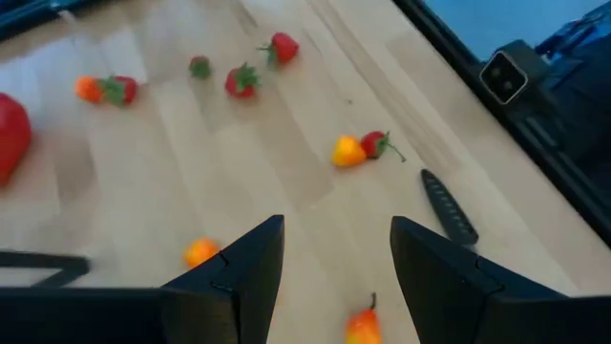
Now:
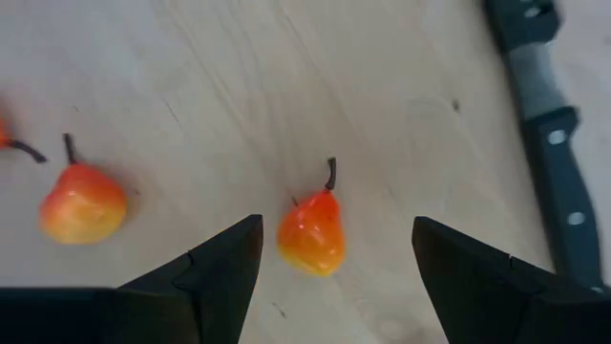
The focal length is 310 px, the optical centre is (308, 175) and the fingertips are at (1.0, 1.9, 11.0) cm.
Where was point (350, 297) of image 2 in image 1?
out of view
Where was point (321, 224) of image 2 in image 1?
[368, 323]
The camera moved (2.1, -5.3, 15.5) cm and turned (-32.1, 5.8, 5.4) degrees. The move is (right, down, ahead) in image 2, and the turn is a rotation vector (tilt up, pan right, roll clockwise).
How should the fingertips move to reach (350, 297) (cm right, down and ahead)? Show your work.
In image 1: out of view, so can't triangulate
Depth ≈ 15.8 cm
Right of the camera = (x - centre x) * depth / focal length = (350 - 308) * 15.8 / 310 = 2.1 cm
Down from the camera = (y - centre y) * depth / focal length = (297 - 175) * 15.8 / 310 = 6.2 cm
Offset = (right, down, depth) - fingertips = (2.1, 6.2, 15.8) - (1.0, 1.9, 11.0) = (1.1, 4.3, 4.8) cm
Would the fingertips close on that exact spot? no
